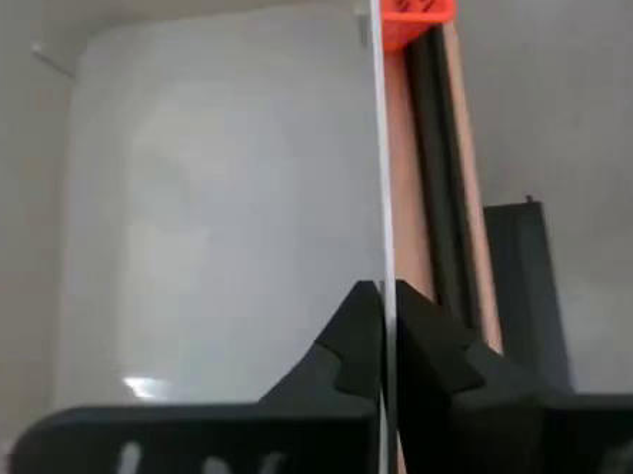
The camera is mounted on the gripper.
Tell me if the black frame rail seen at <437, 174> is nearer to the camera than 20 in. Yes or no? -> yes
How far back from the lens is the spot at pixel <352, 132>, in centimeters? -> approximately 17.5 cm
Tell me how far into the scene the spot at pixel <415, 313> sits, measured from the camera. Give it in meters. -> approximately 0.088 m
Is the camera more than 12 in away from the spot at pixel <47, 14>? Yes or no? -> no
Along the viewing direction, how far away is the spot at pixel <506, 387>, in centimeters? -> approximately 6.1 cm
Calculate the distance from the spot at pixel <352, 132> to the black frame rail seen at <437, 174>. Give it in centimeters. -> approximately 8.6 cm
